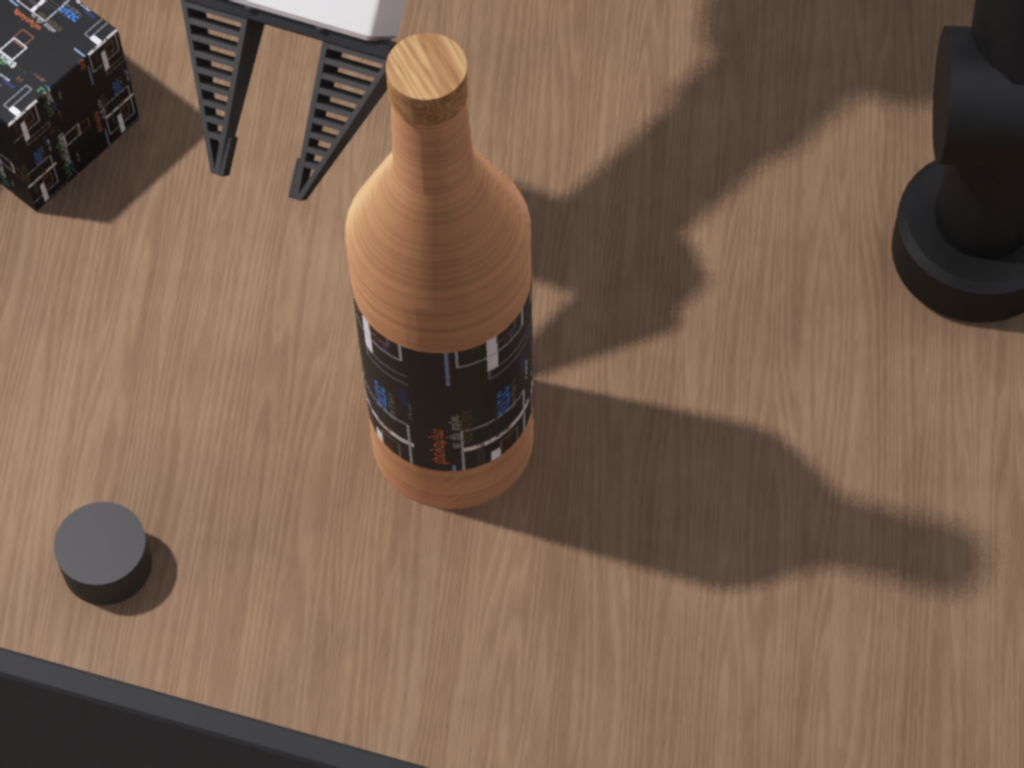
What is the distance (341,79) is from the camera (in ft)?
3.660

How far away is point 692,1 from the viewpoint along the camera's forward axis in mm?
1351

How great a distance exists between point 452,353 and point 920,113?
1.147 feet

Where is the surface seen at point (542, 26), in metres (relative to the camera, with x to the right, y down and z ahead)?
(0.016, -0.184, 1.344)

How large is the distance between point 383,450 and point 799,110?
291mm

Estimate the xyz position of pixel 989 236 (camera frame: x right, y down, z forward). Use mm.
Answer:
(222, -69, 1217)

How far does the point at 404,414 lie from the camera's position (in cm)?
114.1

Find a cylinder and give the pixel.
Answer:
(103, 553)

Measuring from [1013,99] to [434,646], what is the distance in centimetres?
35.3

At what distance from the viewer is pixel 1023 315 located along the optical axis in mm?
1260

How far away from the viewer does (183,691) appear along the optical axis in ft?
3.852

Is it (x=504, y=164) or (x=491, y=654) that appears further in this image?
(x=504, y=164)

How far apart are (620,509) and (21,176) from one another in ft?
1.095

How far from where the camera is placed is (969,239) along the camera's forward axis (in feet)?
4.014

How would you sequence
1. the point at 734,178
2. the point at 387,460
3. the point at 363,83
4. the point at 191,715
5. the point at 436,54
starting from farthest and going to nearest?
the point at 734,178, the point at 387,460, the point at 363,83, the point at 436,54, the point at 191,715

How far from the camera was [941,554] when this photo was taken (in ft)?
3.940

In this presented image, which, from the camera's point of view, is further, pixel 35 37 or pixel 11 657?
pixel 35 37

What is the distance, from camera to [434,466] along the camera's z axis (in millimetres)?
1177
